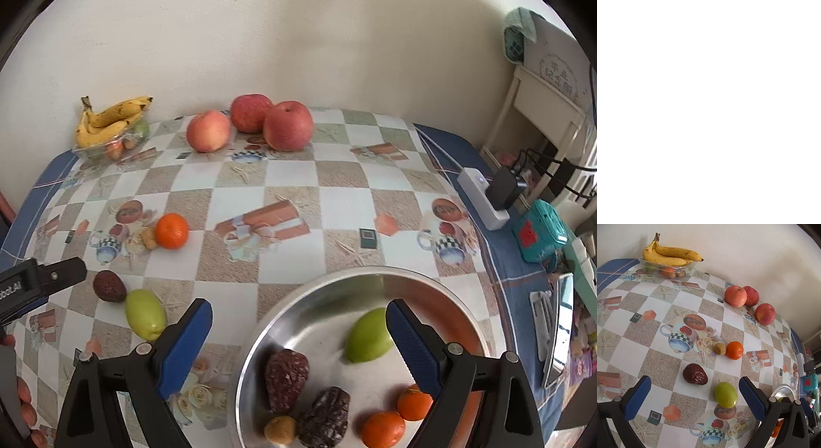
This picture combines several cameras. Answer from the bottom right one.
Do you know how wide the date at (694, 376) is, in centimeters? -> It's about 4.1cm across.
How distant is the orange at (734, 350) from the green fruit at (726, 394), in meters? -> I'd say 0.087m.
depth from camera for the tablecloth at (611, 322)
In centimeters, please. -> Close to 17.8cm.
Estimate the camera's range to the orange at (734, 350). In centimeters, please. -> The depth is 19.7cm.
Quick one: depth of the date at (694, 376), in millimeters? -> It's roughly 157mm from the lens.
